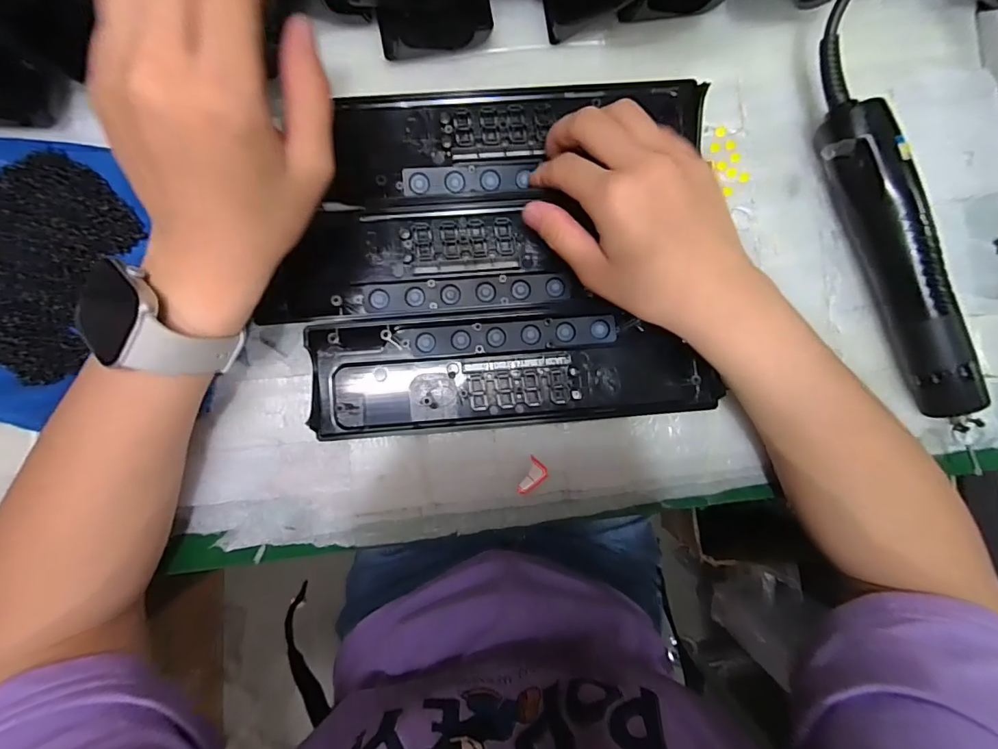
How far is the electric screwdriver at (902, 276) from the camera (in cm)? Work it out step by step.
Edge pixels: (847, 101), (952, 418)
True size across the line of sight ≈ 20.5 cm
Size in pixels = √((952 − 847)² + (418 − 101)²) = 334 px
Focal length ≈ 480 px
Distance from the camera = focal length × true size ÷ size in pixels = 480 × 20.5 ÷ 334 = 29.5 cm
